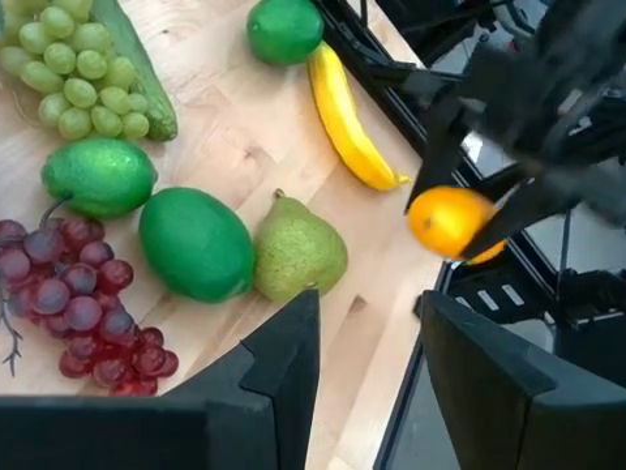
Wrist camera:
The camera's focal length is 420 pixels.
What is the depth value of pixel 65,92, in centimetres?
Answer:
Pixel 65,92 sits about 26.9 centimetres away.
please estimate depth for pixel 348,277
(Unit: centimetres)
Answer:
Estimated at 41.6 centimetres.
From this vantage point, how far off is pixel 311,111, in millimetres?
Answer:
It's 464 millimetres away.
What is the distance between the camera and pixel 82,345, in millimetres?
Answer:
Depth: 231 millimetres.
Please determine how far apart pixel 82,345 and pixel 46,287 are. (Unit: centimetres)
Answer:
Estimated: 3.6 centimetres.
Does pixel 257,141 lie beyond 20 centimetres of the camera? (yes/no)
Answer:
yes
